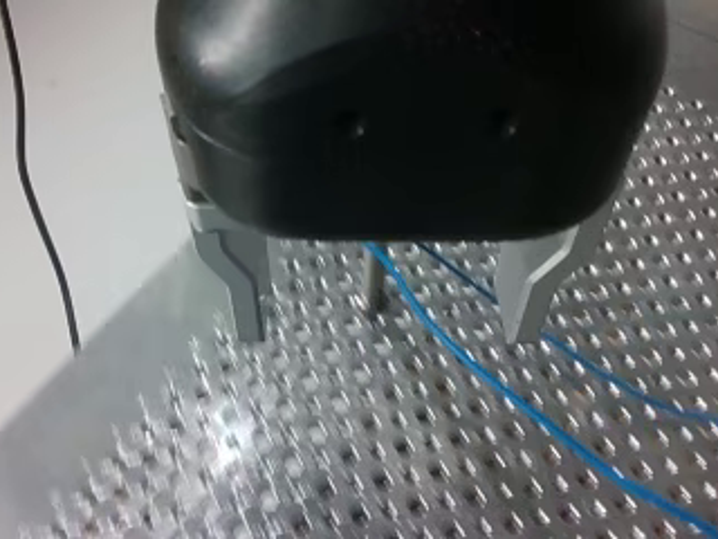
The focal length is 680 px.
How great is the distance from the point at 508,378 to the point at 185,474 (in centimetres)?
17.4

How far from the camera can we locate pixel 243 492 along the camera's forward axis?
12.99 inches

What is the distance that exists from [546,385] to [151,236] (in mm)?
244

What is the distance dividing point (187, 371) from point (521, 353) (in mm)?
181

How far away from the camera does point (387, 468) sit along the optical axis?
0.338 meters

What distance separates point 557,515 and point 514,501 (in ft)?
0.067

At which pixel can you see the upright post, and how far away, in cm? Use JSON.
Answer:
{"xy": [371, 284], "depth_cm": 36.3}

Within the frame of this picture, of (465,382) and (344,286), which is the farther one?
(344,286)

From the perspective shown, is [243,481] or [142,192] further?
[142,192]

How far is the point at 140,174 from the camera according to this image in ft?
1.441

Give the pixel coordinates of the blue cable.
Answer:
(483, 378)

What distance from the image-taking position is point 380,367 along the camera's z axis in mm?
366

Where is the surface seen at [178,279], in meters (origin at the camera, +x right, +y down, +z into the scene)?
(-0.104, 0.006, 0.390)

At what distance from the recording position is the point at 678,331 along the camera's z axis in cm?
38.1

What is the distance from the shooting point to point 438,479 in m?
0.336

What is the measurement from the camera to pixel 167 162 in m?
0.444

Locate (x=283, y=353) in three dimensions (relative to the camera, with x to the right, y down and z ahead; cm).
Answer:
(-4.1, 4.6, 36.9)

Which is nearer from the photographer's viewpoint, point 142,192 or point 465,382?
point 465,382

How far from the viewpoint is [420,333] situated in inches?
14.83
